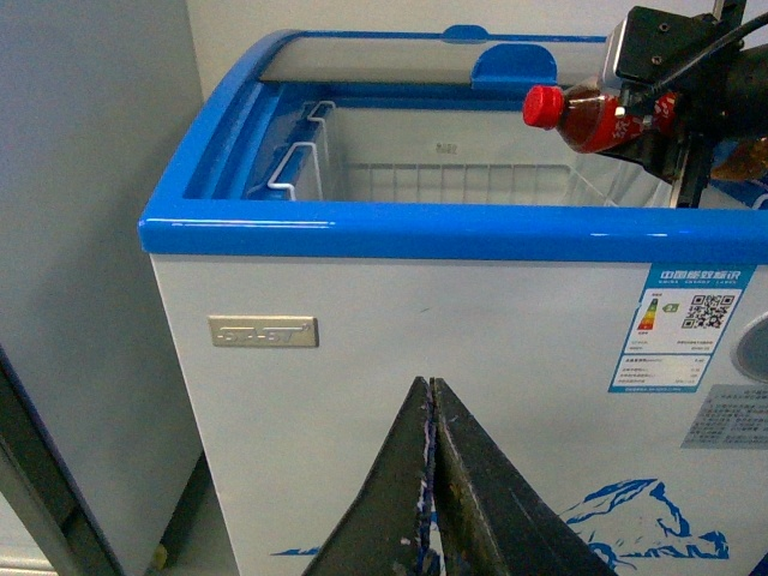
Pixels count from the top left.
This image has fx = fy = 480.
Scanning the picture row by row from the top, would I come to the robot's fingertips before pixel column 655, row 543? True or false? True.
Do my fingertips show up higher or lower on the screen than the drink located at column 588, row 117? Lower.
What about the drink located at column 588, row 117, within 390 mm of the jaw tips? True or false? True.
